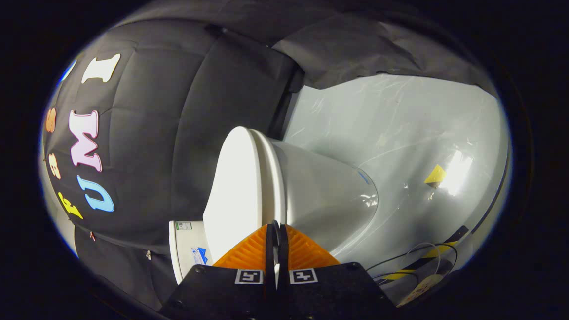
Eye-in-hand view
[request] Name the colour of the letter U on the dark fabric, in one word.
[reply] Blue
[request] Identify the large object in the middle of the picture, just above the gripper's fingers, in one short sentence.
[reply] It is a white toilet.
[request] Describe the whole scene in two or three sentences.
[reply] A wide-angle view shows a white toilet lying in front of a gripper with orange fingers and black-and-white markers. Dark fabric with colourful letters hangs on the left, and a shiny pale grey floor stretches away to the right. Some cables and yellow markings can be seen at the lower right.
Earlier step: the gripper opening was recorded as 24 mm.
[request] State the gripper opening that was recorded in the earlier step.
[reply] 24 mm
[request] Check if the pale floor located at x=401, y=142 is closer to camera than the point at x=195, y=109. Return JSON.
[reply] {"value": true}
